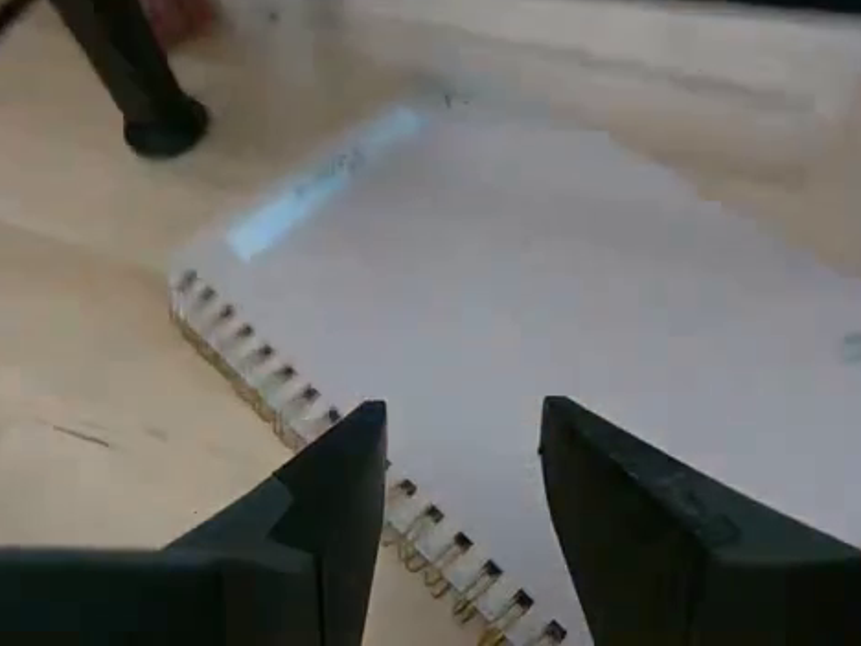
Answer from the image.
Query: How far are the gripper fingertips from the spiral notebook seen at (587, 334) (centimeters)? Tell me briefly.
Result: Estimated at 6.8 cm.
